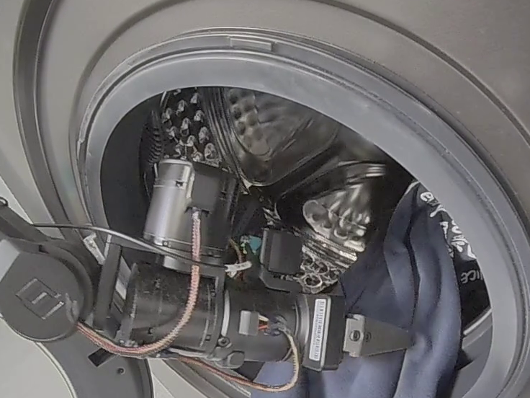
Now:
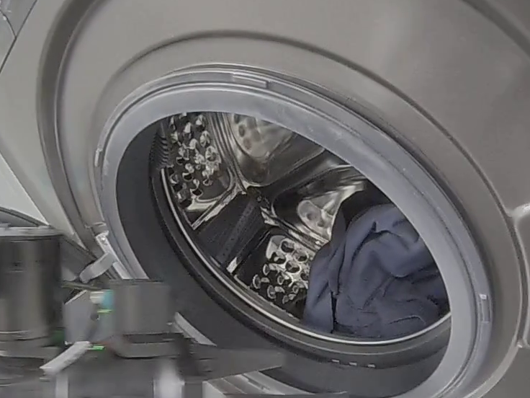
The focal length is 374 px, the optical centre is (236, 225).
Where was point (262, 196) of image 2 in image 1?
[265, 196]
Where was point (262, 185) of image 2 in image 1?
[265, 185]
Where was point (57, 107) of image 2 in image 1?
[37, 95]
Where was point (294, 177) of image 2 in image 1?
[298, 175]
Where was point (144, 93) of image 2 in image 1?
[130, 67]
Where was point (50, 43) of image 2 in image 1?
[25, 20]
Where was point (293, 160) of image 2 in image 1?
[297, 157]
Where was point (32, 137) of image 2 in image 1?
[13, 130]
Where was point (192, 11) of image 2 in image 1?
out of view
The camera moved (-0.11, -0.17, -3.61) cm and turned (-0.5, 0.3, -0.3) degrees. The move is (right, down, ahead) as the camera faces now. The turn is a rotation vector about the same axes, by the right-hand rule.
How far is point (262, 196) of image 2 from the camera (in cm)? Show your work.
Match in image 1: (265, 196)
Lens distortion: small
Without the rotation = (265, 196) rotated by (0.5, -0.3, 0.3) degrees = (263, 193)
Parallax in y = 193 - 196 = -3 px, too small to triangulate
Estimated depth ≈ 63.2 cm
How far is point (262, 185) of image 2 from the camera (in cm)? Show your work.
Match in image 1: (265, 185)
Lens distortion: small
Without the rotation = (265, 185) rotated by (0.5, -0.3, 0.3) degrees = (263, 182)
Parallax in y = 182 - 185 = -3 px, too small to triangulate
Estimated depth ≈ 62.1 cm
